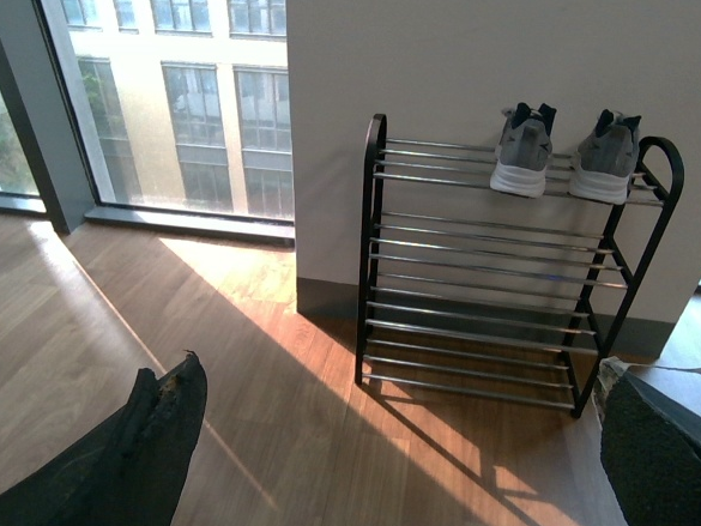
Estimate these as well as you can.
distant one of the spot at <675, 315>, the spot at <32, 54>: The spot at <32, 54>
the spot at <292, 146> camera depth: 96.7 centimetres
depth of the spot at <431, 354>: 108.0 centimetres
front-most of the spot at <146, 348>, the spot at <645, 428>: The spot at <645, 428>
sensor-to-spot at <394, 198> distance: 103.1 centimetres
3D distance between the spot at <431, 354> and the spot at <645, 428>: 102.3 centimetres
